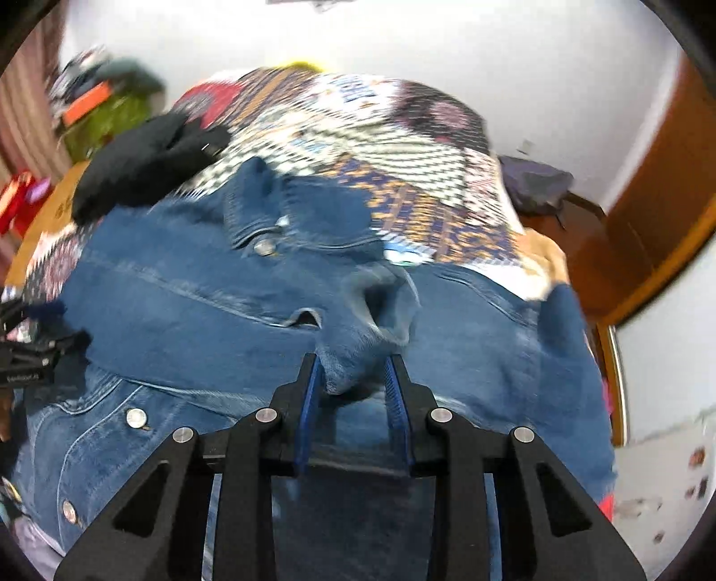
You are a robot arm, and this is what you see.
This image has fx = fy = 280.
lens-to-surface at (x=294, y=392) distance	88 mm.
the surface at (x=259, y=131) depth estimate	371 mm.
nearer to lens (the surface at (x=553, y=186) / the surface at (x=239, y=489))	The surface at (x=239, y=489).
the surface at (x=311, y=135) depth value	368 mm.
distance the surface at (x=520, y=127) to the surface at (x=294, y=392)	1692 mm.
